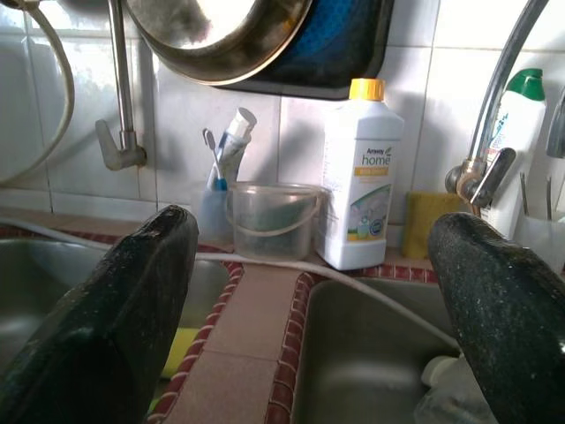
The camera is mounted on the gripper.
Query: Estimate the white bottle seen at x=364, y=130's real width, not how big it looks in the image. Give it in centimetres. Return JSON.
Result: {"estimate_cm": 8.4}
